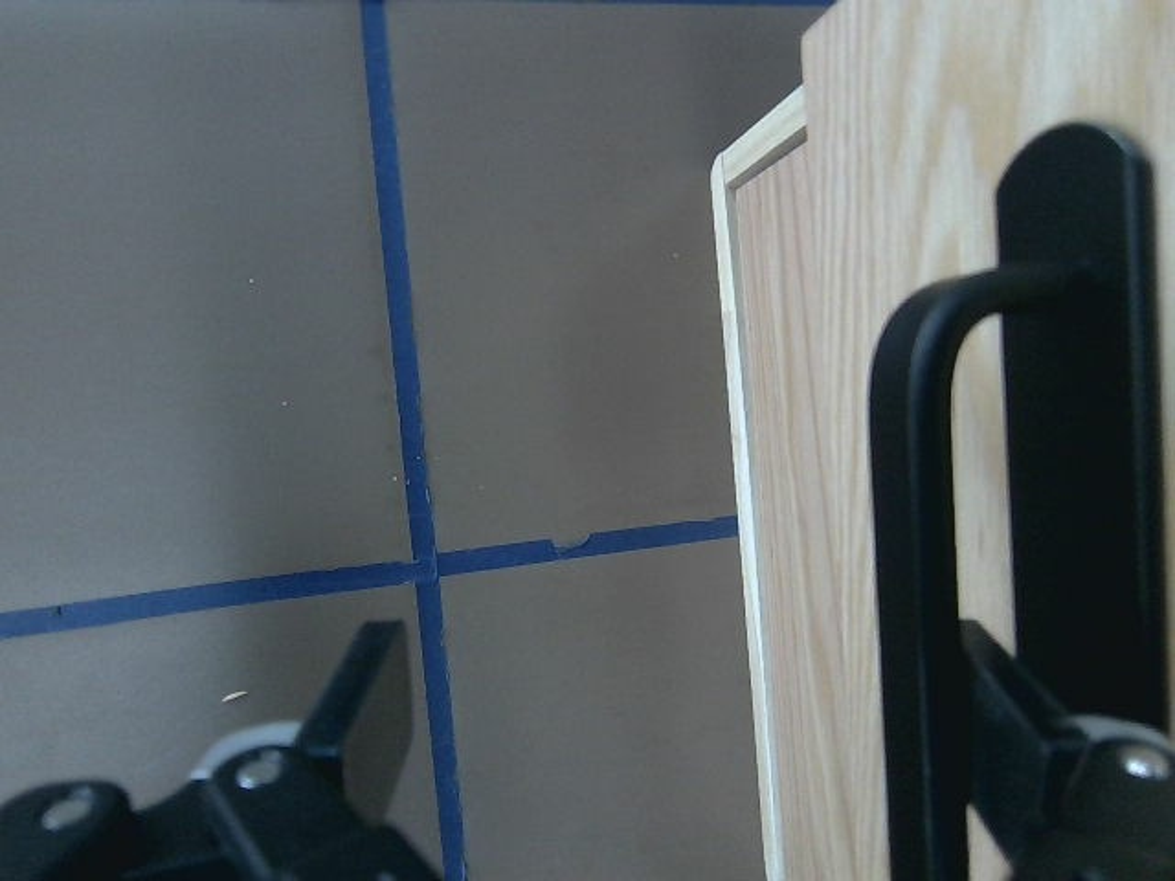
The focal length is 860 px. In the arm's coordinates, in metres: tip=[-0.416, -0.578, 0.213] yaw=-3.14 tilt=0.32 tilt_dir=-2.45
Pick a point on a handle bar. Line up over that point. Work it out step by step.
Handle bar: at (918, 553)
Where the gripper would land: (521, 529)
Gap right in the image: about 0.029 m
Gap up in the image: about 0.021 m, ignoring height (the point only appears below the landing spot because of the viewpoint)
Image right, in the arm's axes = (cos(yaw), sin(yaw)) = (cos(-3.14), sin(-3.14)) = (-1.000, -0.002)
Image up, in the arm's axes = (-sin(yaw), cos(yaw)) = (0.002, -1.000)
Move = gap right * image right + gap up * image up = 0.029 * (-1.000, -0.002) + 0.021 * (0.002, -1.000) = (-0.029, -0.021) m
Goal = tip + move = (-0.416, -0.578) + (-0.029, -0.021) = (-0.445, -0.599) m
Length of the move = sqrt((-0.029)^2 + (-0.021)^2) = 0.036 m
Already lined up (within 0.02 m)? 0.036 >= 0.02, so no
